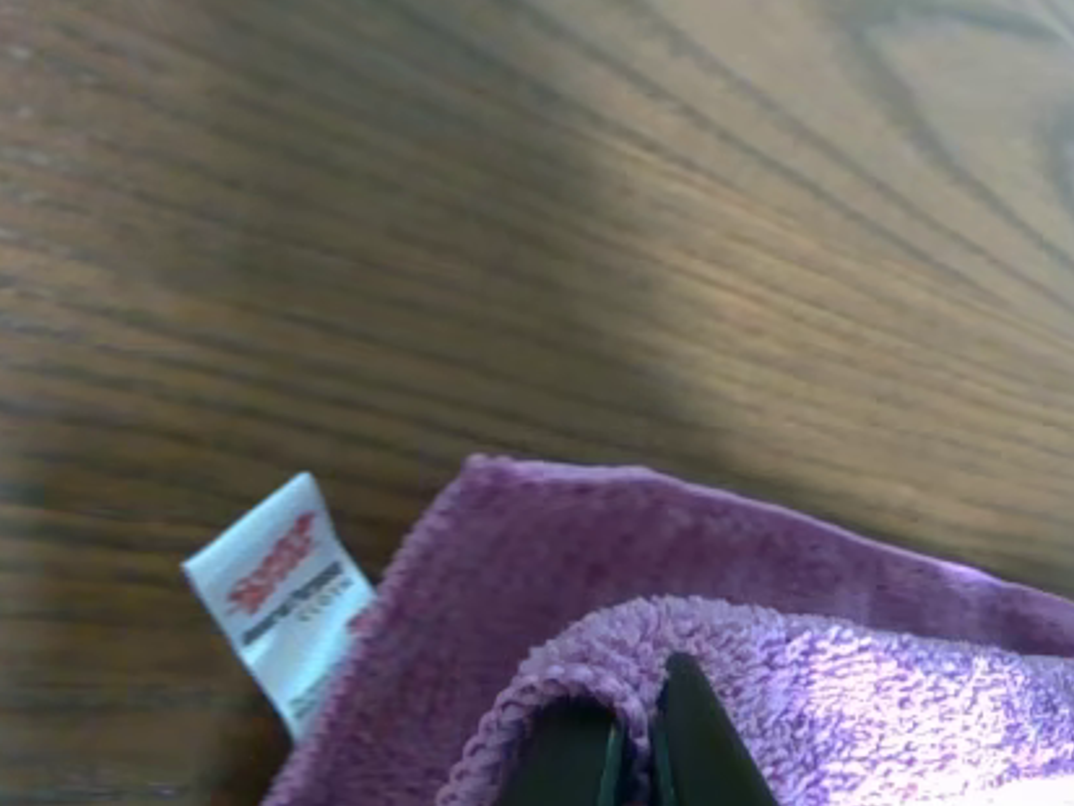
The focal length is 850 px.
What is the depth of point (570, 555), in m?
0.153
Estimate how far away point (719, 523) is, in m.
0.173
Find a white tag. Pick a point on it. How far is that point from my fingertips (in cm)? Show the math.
Where the fingertips would meet: at (625, 696), depth ≈ 9.5 cm
White tag: at (282, 588), depth ≈ 12.9 cm
Forward = object depth - fingertip depth = 12.9 - 9.5 = 3.4 cm
Right of the fingertips ≈ -5.3 cm
Down from the fingertips ≈ -0.4 cm
Total distance = √(forward² + right² + down²) = √(3.4² + (-5.3)² + (-0.4)²) = 6.3 cm
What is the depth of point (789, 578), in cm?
18.3
